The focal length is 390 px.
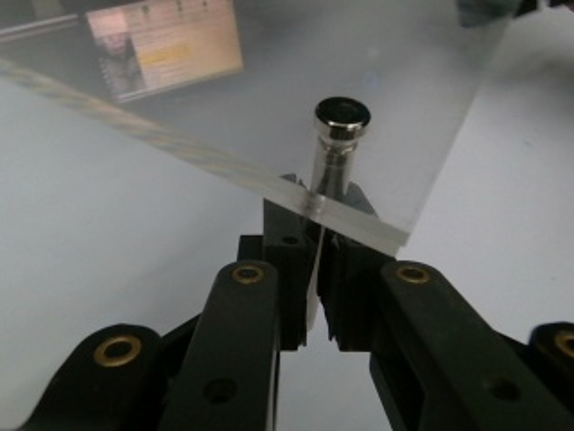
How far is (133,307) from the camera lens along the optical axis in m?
0.138

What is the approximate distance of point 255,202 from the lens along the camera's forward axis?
170mm

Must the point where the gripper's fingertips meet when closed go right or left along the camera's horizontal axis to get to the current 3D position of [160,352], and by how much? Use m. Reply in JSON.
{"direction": "left", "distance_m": 0.028}

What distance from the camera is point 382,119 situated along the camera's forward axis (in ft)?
0.699

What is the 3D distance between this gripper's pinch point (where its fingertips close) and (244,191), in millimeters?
66

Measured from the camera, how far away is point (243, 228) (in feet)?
0.532

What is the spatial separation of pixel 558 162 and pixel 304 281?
21.3 centimetres

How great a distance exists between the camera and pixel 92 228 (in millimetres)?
149

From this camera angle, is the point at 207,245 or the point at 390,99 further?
the point at 390,99

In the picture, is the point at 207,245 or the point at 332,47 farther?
the point at 332,47

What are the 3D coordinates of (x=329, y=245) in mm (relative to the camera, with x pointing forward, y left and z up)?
(91, -10, -7)

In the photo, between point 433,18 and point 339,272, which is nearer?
point 339,272

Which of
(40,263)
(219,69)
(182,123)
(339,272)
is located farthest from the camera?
(219,69)

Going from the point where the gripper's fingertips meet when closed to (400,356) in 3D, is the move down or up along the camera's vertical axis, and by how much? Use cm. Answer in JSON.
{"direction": "down", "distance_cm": 2.4}

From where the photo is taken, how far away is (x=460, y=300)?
0.068 metres

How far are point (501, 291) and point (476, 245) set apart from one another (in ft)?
0.076

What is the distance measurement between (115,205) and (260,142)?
0.072m

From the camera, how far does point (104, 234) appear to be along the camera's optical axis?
0.149 m

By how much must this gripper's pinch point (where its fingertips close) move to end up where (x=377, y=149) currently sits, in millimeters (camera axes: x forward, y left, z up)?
(89, -38, 36)

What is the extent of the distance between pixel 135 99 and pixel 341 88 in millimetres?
110

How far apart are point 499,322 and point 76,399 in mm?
167

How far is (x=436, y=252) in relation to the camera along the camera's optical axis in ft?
0.579

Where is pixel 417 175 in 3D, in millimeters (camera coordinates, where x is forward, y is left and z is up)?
(197, -65, 20)

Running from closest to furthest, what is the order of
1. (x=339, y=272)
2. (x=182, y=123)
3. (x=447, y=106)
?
1. (x=339, y=272)
2. (x=182, y=123)
3. (x=447, y=106)

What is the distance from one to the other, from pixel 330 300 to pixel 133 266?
0.089 meters

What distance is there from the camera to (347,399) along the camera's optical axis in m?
0.137

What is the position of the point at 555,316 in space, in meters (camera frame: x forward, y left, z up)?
(0.173, -0.119, -0.045)
